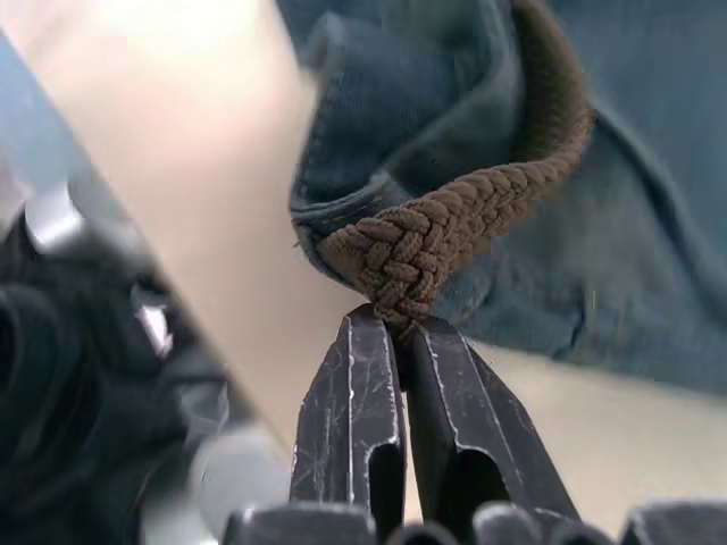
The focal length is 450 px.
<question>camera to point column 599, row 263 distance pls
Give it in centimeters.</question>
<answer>15.2</answer>
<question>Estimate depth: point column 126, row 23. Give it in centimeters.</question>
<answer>23.4</answer>
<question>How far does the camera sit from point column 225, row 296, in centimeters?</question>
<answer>17.7</answer>
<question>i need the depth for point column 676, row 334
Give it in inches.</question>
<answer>5.8</answer>
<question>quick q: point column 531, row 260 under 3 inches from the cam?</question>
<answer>no</answer>
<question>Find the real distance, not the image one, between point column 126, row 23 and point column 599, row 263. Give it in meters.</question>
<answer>0.257</answer>
